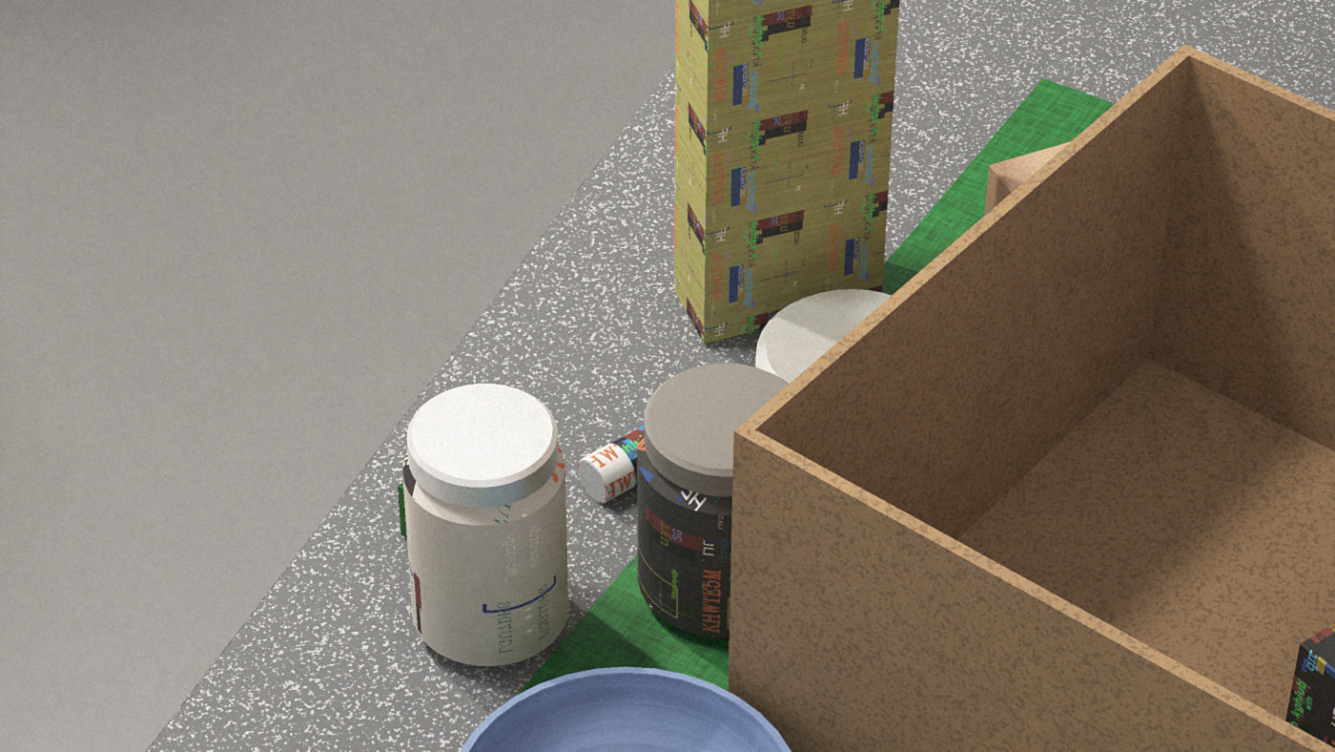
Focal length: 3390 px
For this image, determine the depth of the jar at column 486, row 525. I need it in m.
1.31 m

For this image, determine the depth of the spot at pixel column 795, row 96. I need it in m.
1.44 m

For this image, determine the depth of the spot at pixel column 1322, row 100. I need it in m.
1.65 m

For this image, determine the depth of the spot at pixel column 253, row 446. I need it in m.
2.37 m

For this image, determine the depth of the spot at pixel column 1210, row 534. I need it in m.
1.42 m

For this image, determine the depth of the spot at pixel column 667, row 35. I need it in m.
2.73 m

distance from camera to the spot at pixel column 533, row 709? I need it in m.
1.30 m

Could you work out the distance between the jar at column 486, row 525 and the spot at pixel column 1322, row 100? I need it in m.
0.55 m

